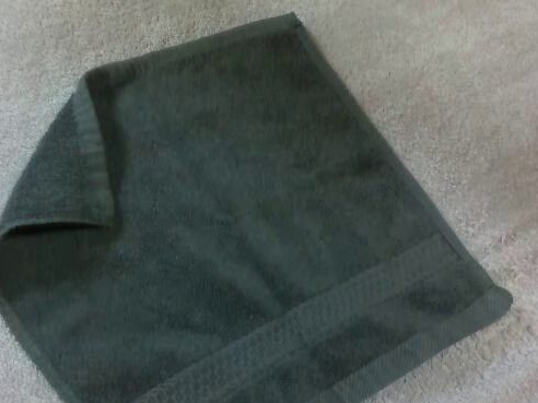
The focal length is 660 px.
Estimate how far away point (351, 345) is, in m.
0.389
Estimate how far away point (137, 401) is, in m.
0.353
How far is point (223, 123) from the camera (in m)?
0.427
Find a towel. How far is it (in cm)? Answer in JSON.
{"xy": [234, 274], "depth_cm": 39.0}
